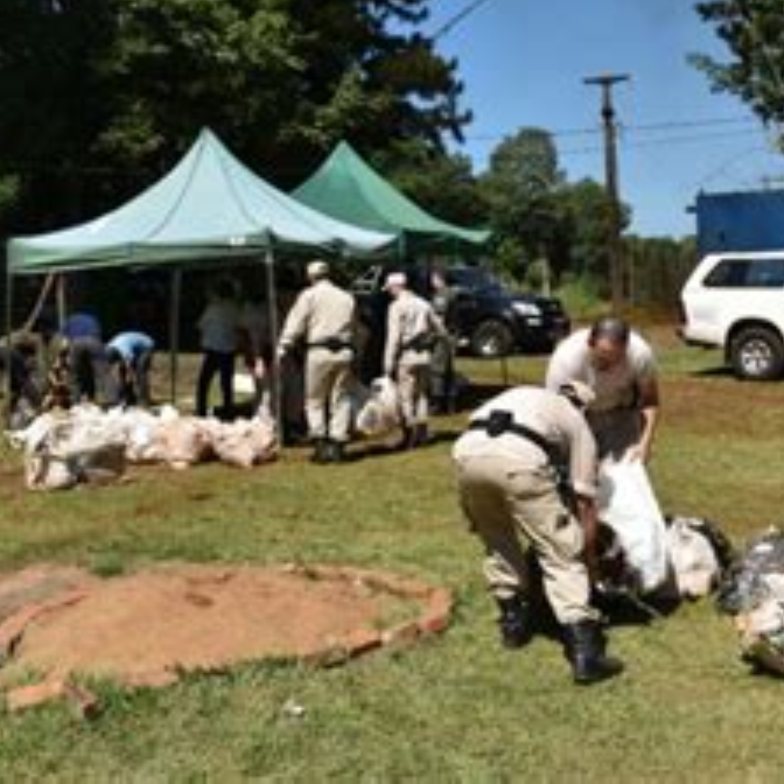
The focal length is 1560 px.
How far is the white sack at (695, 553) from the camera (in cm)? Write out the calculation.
Edges: (694, 517), (694, 600)
Physical size: about 41.0 cm
Size in the image = 600 - 517 = 83 px
Depth = focal length * physical size / size in the image = 1560 * 41.0 / 83 = 770.6 cm
